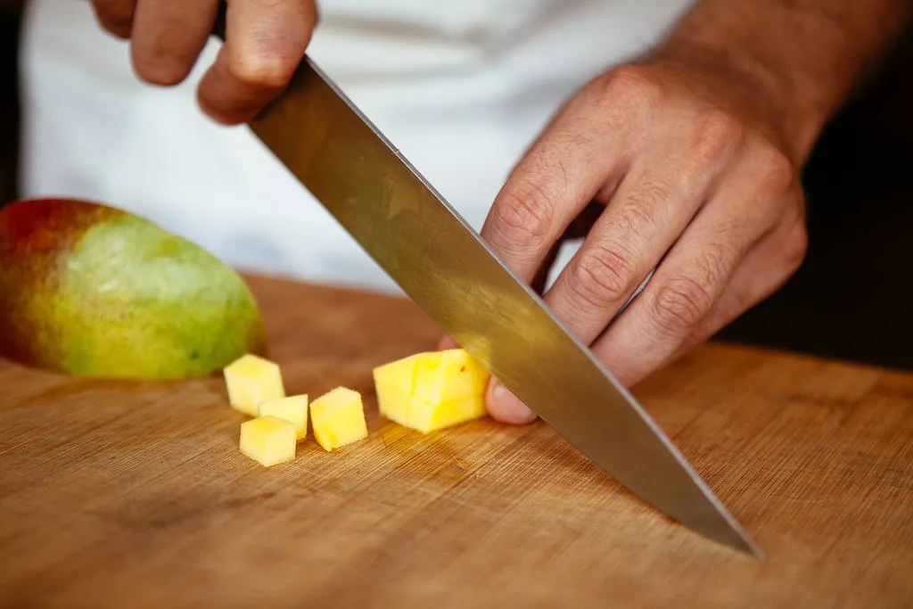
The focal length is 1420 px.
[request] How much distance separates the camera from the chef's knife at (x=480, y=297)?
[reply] 404 millimetres
